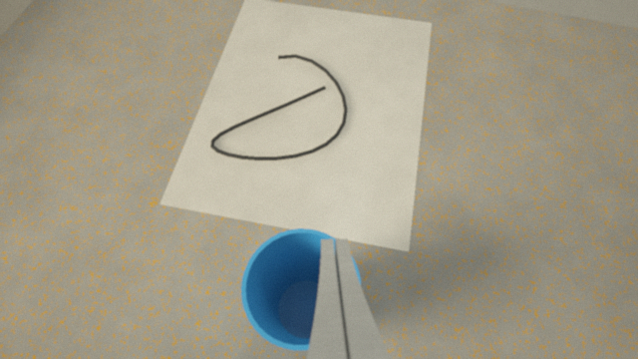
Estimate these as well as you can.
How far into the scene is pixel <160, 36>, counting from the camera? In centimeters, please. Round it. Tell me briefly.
Looking through the camera, pixel <160, 36> is about 50 centimeters away.
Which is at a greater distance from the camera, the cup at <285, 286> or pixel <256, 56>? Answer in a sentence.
Comparing how far the cup at <285, 286> and pixel <256, 56> are from the camera, the farther is pixel <256, 56>.
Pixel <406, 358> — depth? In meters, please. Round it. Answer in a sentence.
Seen from the camera, pixel <406, 358> lies at a depth of 0.33 meters.
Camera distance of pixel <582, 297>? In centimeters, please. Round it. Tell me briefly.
In camera coordinates, pixel <582, 297> has a depth of 35 centimeters.
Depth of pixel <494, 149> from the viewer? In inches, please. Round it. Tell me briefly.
The distance between the lens and pixel <494, 149> is 17 inches.
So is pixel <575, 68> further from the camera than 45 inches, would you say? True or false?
False
